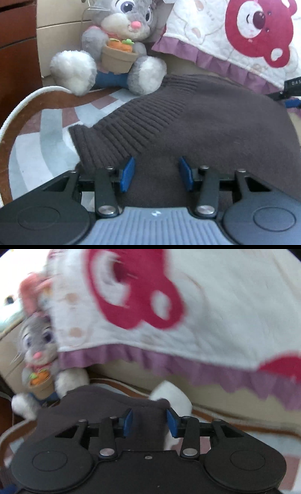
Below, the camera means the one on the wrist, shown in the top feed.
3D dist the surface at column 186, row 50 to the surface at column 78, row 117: 13 inches
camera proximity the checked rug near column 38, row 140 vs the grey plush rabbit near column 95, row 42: the checked rug
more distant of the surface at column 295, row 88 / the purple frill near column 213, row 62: the purple frill near column 213, row 62
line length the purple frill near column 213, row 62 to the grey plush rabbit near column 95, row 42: 13 inches
